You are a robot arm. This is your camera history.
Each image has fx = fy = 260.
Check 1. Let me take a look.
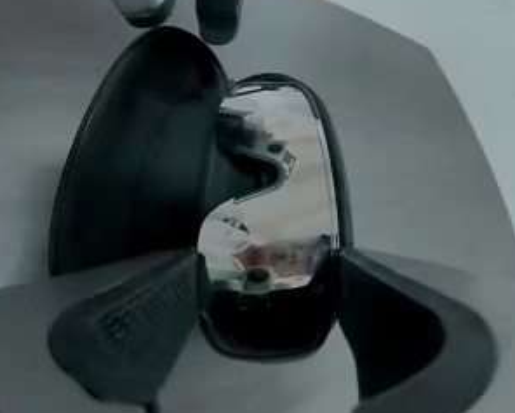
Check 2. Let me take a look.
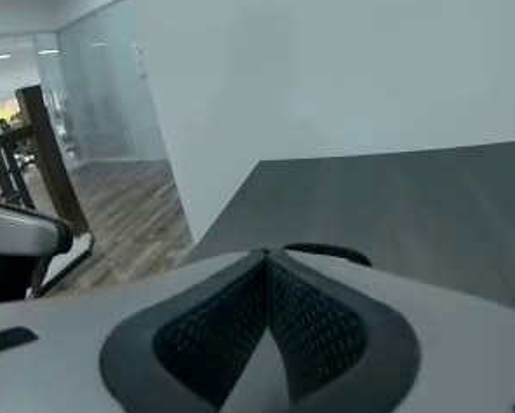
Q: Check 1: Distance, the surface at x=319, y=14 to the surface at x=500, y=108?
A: Just about 15.7 inches.
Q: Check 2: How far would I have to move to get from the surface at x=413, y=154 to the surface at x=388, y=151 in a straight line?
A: They're about 3.1 inches apart.
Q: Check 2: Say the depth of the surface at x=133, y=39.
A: 105.6 inches.
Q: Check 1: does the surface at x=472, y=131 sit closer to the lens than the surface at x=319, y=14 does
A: No.
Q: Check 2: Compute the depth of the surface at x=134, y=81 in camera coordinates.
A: 118.4 inches from the camera.
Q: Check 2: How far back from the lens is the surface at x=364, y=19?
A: The surface at x=364, y=19 sits about 22.8 inches away.
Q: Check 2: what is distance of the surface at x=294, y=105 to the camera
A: Roughly 31.1 inches.
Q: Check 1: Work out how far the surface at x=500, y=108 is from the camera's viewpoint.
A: Around 14.1 inches.
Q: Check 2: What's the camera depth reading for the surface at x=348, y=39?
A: Close to 24.6 inches.
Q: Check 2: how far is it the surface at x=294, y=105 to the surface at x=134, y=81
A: approx 122.2 inches
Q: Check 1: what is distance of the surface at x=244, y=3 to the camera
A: It's roughly 8.0 inches from the lens.
